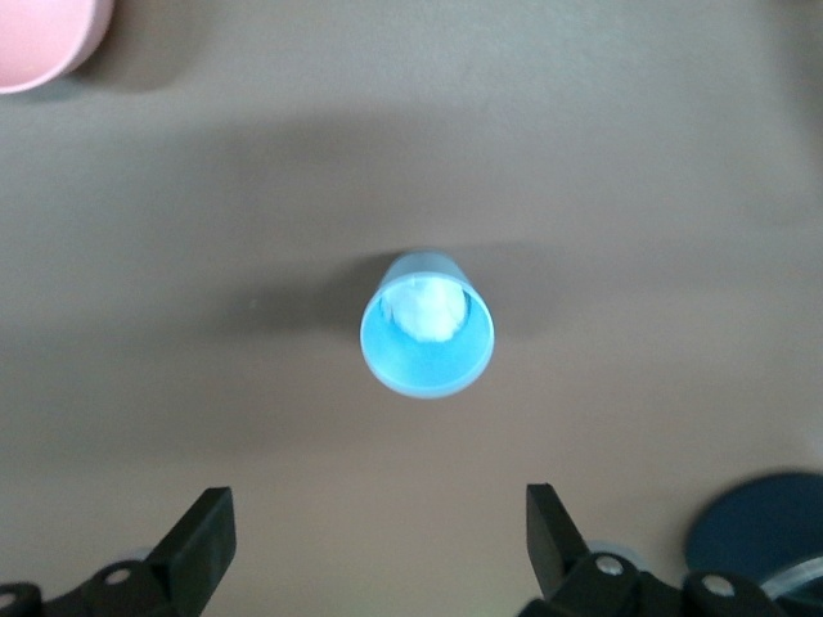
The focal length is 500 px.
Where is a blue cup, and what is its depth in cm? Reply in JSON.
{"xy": [427, 328], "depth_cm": 35.7}
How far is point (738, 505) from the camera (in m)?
0.418
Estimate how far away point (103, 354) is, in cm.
38.6
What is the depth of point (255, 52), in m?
0.298
